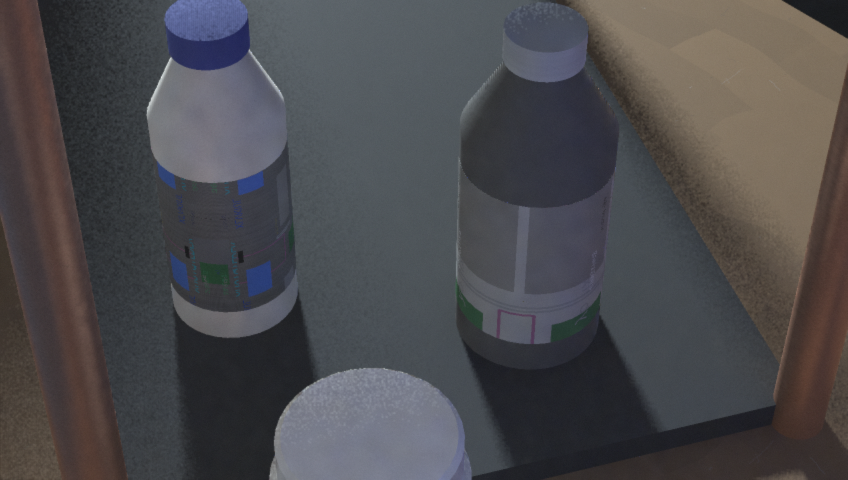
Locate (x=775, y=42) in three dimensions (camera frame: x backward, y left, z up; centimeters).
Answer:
(-84.3, -18.0, 10.1)

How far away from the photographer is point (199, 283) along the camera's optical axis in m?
0.656

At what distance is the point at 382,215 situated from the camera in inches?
28.69

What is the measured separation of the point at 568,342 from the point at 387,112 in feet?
0.580

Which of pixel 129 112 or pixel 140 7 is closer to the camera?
pixel 129 112

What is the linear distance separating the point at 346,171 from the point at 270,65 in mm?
89

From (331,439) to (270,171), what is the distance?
15.4 cm

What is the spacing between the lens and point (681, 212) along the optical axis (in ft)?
2.398

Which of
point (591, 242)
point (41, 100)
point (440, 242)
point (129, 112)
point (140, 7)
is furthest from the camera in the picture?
point (140, 7)

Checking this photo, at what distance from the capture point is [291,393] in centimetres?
65.3

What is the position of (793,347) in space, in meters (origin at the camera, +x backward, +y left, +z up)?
(-0.623, -0.140, -0.041)

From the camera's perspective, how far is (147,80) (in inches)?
31.44

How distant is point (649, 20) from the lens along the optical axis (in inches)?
33.72

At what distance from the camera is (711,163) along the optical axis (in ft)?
2.538

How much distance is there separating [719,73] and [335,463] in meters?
0.401

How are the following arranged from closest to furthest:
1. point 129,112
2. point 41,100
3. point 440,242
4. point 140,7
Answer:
point 41,100 → point 440,242 → point 129,112 → point 140,7

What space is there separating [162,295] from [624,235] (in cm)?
20.1

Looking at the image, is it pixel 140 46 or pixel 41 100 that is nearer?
pixel 41 100

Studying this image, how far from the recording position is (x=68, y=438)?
0.531 meters

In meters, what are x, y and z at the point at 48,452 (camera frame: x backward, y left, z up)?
(-0.646, 0.147, -0.083)

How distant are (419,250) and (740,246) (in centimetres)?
14.4

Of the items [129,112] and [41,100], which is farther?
[129,112]

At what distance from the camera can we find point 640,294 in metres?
0.693
